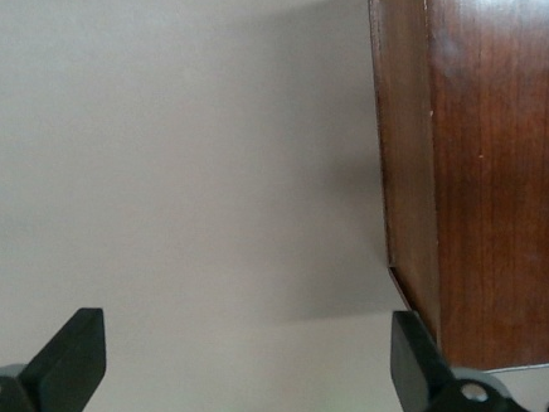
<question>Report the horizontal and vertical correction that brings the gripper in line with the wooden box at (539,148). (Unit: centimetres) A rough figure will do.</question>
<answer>right 21 / up 5</answer>
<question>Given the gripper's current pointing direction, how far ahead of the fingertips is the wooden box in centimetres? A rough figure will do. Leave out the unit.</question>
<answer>22</answer>
